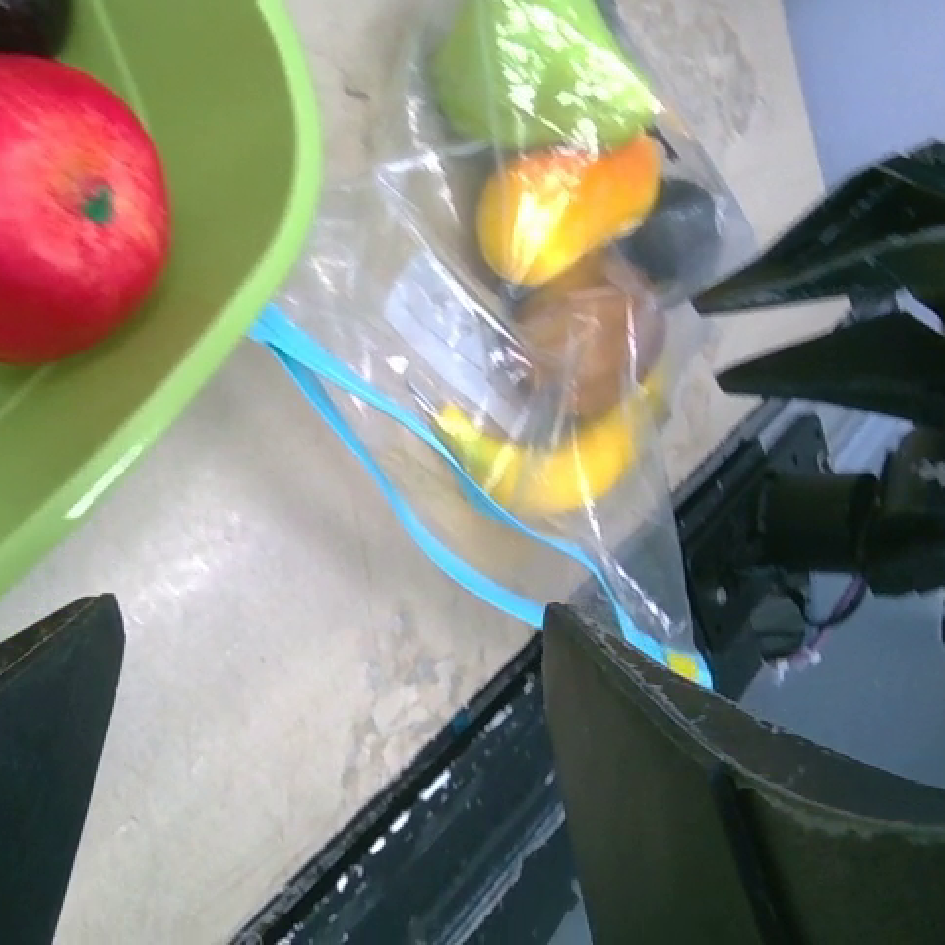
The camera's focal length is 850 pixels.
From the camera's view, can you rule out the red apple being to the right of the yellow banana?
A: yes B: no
A
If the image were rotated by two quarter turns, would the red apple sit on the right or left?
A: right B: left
A
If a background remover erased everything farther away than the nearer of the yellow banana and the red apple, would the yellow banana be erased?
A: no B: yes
B
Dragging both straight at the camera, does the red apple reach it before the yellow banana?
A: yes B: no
A
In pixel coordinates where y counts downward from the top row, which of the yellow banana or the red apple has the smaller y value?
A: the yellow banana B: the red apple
B
